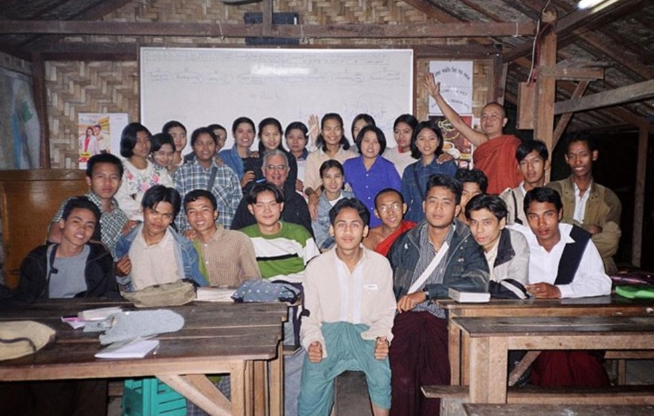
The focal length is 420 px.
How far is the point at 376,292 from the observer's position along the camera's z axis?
2.76 metres

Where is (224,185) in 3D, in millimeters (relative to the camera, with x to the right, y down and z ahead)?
(-1035, -225, 4247)

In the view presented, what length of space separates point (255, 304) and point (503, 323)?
54.9 inches

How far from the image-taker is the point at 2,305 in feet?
8.18

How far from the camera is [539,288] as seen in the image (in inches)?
109

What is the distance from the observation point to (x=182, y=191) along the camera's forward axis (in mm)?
4273

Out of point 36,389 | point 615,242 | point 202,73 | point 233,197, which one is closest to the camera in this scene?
point 36,389

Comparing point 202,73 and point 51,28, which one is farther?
point 202,73

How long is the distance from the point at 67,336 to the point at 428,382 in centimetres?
209

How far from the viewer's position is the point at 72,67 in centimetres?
582

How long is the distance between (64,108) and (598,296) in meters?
6.54

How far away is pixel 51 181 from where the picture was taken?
4583 mm

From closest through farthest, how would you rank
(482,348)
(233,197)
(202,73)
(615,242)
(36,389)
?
(482,348) → (36,389) → (615,242) → (233,197) → (202,73)

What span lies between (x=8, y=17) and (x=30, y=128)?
1.39m

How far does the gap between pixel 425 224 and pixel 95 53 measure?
5.20 metres

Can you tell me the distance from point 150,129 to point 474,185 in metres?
4.34

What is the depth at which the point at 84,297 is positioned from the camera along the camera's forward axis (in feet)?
9.40

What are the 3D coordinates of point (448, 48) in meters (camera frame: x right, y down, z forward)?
(1.70, -2.24, 5.96)

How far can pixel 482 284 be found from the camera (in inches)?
108

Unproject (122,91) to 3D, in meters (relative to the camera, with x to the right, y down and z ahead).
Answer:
(-2.87, -1.63, 5.88)

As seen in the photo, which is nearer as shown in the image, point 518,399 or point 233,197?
point 518,399

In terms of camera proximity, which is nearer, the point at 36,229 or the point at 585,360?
the point at 585,360

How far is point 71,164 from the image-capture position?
591 cm
